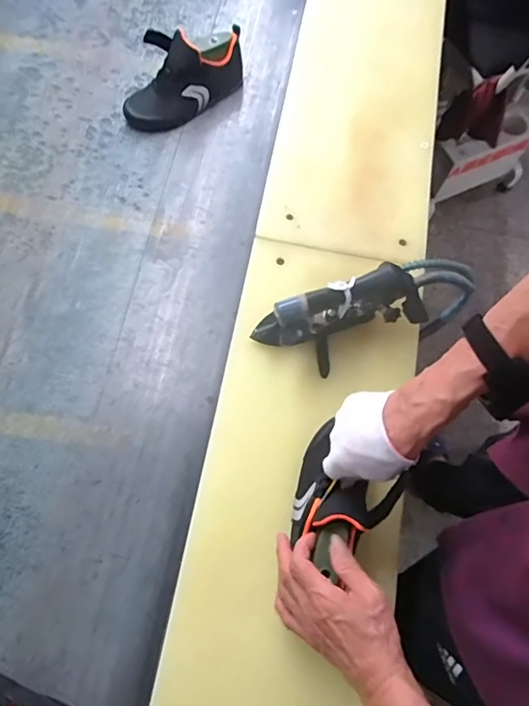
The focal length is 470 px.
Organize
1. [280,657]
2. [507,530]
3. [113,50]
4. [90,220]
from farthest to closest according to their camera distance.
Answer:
1. [113,50]
2. [90,220]
3. [280,657]
4. [507,530]

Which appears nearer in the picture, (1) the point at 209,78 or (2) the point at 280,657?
(2) the point at 280,657

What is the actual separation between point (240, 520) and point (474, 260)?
1292mm

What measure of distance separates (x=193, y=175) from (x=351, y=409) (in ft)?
1.77

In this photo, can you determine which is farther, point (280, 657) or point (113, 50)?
point (113, 50)

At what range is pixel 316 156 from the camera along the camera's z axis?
774mm

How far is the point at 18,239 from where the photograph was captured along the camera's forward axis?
77.2cm

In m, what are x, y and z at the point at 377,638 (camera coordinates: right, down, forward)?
(0.103, 0.260, 0.425)

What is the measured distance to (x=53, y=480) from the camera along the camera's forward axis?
2.153 ft

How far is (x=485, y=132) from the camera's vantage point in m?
1.28

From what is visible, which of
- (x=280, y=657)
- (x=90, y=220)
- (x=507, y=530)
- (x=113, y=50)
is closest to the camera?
(x=507, y=530)

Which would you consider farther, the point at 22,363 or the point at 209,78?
the point at 209,78

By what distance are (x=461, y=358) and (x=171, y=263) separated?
503mm

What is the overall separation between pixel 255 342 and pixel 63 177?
47.5cm

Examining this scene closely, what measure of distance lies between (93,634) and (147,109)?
2.740 ft

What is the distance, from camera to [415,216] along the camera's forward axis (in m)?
0.75

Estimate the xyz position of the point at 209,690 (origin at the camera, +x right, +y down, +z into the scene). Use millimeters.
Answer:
(-63, 389, 538)

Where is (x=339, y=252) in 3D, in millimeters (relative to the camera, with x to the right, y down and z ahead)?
(117, -156, 725)

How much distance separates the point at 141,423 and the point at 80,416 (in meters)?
0.09

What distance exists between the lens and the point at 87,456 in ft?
2.20

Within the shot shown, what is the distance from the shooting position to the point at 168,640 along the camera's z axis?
0.55 meters

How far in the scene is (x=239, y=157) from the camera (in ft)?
2.79

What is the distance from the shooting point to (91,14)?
964 mm
